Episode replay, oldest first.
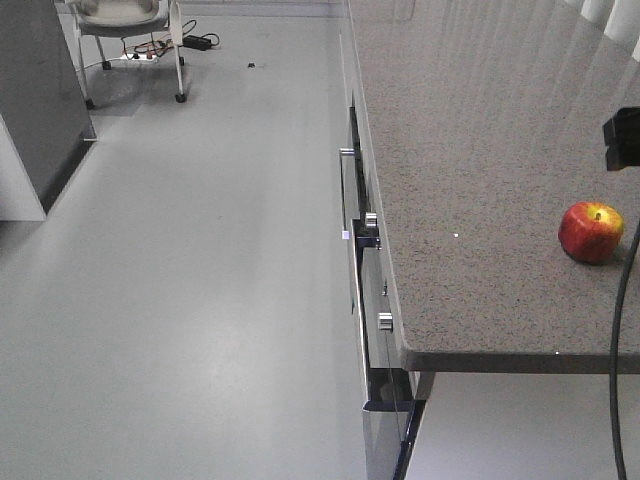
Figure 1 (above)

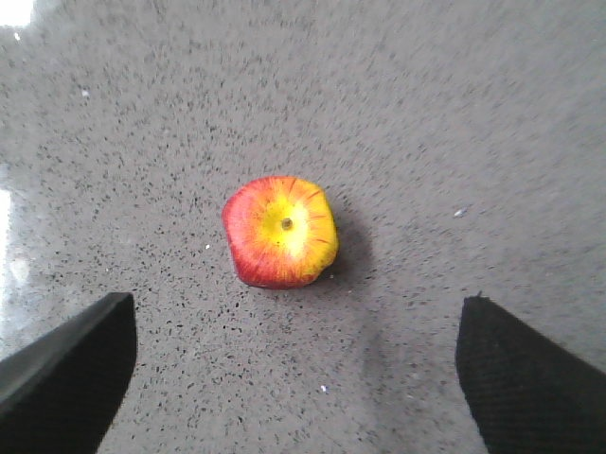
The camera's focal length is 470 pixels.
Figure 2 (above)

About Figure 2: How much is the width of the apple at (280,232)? 5.8 cm
